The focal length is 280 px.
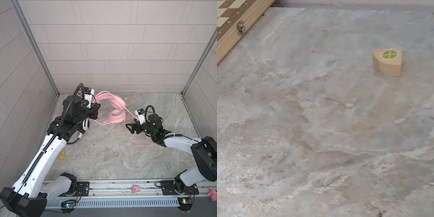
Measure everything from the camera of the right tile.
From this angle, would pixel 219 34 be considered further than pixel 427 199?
Yes

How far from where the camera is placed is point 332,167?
0.28 meters

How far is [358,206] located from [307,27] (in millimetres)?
297

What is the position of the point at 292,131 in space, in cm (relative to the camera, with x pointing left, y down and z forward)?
(3.7, 2.4, 31.9)

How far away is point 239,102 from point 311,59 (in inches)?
4.34

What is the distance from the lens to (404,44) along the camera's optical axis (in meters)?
0.39

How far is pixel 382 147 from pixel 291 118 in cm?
10.5

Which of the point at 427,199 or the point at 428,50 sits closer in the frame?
the point at 427,199

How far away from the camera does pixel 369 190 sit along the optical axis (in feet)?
0.84

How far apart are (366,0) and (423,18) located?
0.11 metres

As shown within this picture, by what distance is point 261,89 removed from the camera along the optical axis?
0.38 metres

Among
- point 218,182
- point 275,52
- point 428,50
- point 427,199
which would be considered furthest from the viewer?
point 275,52

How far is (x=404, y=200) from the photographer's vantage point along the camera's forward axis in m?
0.25

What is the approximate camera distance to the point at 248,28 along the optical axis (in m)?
0.50

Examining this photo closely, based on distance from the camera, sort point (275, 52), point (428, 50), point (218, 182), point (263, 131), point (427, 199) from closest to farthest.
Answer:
point (427, 199), point (218, 182), point (263, 131), point (428, 50), point (275, 52)

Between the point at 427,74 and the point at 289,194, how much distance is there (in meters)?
0.19

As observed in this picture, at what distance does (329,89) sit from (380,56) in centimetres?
6.2

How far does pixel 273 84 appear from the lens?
15.15 inches

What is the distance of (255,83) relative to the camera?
1.292 feet

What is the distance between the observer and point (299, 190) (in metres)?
0.26

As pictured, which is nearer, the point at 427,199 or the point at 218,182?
the point at 427,199

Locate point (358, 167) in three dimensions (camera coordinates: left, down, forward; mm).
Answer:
(-28, 53, 275)

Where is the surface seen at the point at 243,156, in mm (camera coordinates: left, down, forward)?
(91, 49, 303)
